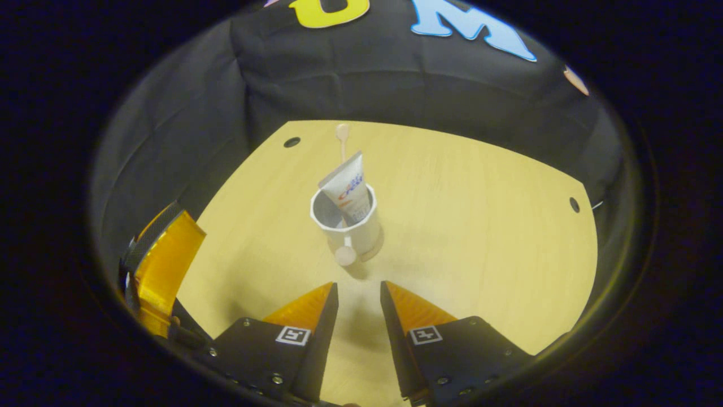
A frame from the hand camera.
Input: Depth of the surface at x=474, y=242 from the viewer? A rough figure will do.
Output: The scene depth at the surface at x=474, y=242 is 249 mm.
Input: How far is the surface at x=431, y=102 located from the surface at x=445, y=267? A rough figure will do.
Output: The distance separating the surface at x=431, y=102 and the surface at x=445, y=267 is roughly 496 mm.
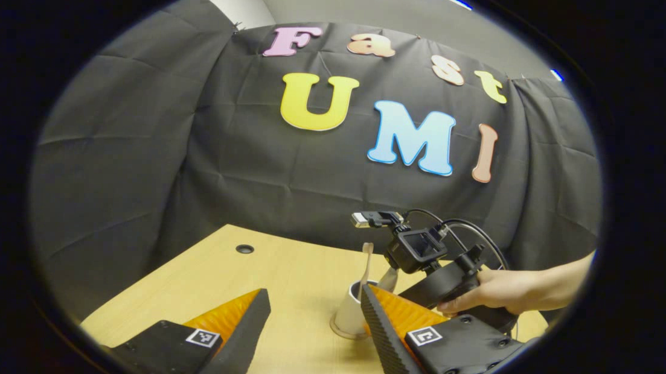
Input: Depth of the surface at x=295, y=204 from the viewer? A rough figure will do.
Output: The scene depth at the surface at x=295, y=204 is 894 mm.
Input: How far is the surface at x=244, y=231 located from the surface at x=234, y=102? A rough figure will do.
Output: The distance separating the surface at x=244, y=231 and the surface at x=234, y=102 is roughly 760 mm.
